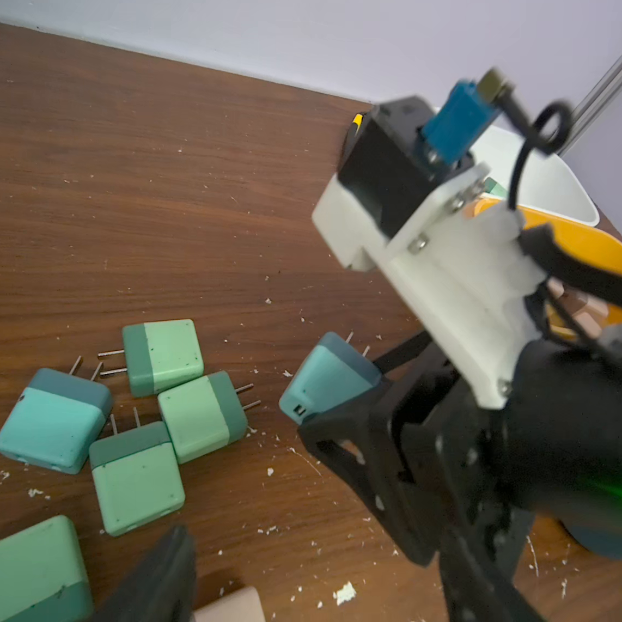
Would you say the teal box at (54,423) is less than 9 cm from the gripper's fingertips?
nope
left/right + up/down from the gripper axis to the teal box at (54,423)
14.0 cm to the left, then 4.7 cm down
